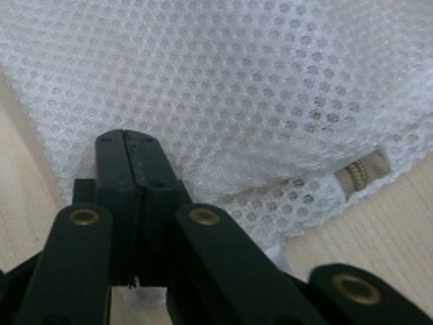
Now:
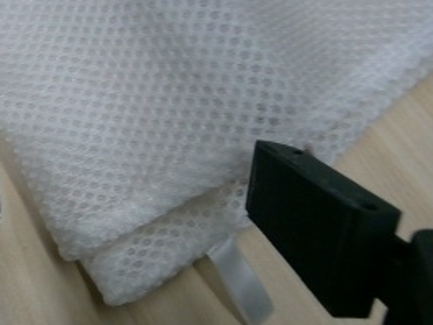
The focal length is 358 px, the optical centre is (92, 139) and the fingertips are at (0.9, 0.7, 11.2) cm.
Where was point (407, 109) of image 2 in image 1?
out of view
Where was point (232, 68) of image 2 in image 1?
[289, 54]
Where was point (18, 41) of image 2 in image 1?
[49, 7]
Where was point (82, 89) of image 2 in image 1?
[117, 66]
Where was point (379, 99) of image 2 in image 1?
out of view
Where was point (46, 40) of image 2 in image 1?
[80, 8]
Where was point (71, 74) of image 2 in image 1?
[105, 49]
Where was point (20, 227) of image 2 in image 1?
[35, 215]
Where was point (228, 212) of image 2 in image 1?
[278, 217]
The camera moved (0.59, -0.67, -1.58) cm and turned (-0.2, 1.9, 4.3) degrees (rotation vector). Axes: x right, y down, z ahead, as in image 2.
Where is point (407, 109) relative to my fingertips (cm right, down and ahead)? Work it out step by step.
In image 1: out of view, so can't triangulate
Estimated depth ≈ 13.0 cm
Right of the camera ≈ 11.6 cm
Down from the camera ≈ -1.1 cm
From the fingertips = (right, down, depth) - fingertips = (11.6, -1.1, 13.0) - (0.9, 0.7, 11.2) = (10.7, -1.8, 1.8) cm
If I closed now, would that point be between the fingertips? no
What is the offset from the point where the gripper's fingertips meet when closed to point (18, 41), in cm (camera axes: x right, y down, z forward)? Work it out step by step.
In image 1: (49, 7)
Lens distortion: small
With the camera's turn undone = (49, 7) rotated by (0.2, -1.9, -4.3) degrees = (27, 9)
Shift in y = 9 - 41 = -32 px
Pixels from centre = 9 - 139 = -130 px
Depth = (focal length * move down - pixels from centre * move ahead) / shift = (358 * (-0.67) - (-130) * (-1.58)) / (-32) = (-239.86 - 205.4) / (-32) = -445.26 / (-32) = 13.9 cm
Right of the camera = (x - centre x) * depth / focal length = (18 - 92) * 13.9 / 358 = -2.9 cm
Down from the camera = (y - centre y) * depth / focal length = (41 - 139) * 13.9 / 358 = -3.8 cm
From the fingertips = (right, down, depth) - fingertips = (-2.9, -3.8, 13.9) - (0.9, 0.7, 11.2) = (-3.8, -4.5, 2.7) cm
If I closed now, would that point be between the fingertips? no
